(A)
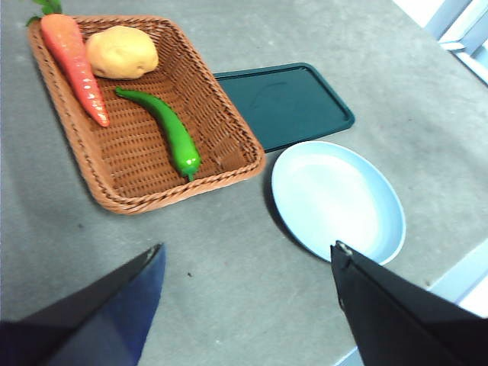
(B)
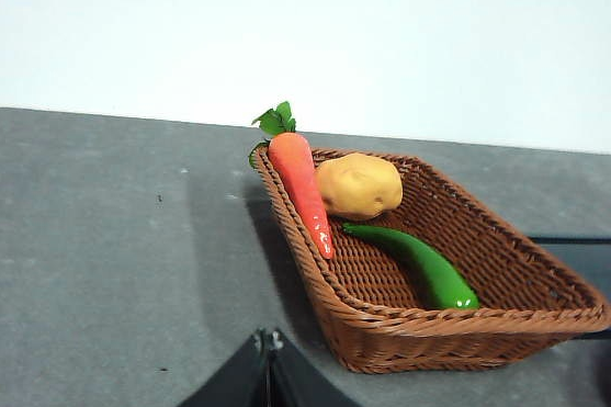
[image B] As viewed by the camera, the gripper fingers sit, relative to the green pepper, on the left.
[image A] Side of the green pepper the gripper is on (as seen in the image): right
